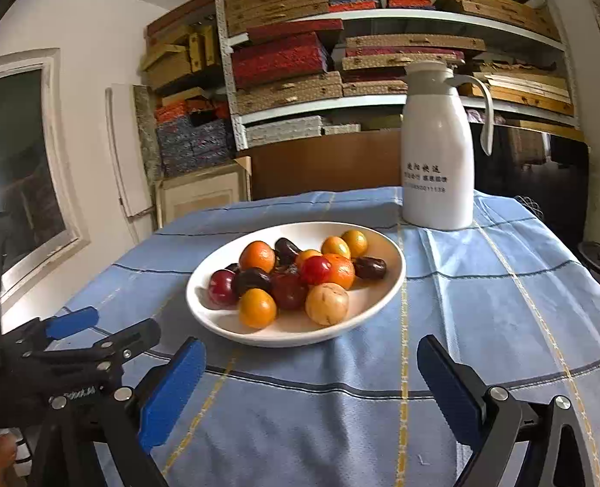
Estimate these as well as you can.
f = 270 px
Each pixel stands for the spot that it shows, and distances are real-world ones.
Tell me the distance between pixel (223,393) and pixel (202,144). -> Roughly 153.3 cm in a straight line.
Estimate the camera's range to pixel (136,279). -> I'd say 42.8 cm.
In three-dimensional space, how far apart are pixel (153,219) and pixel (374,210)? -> Approximately 148.0 cm.
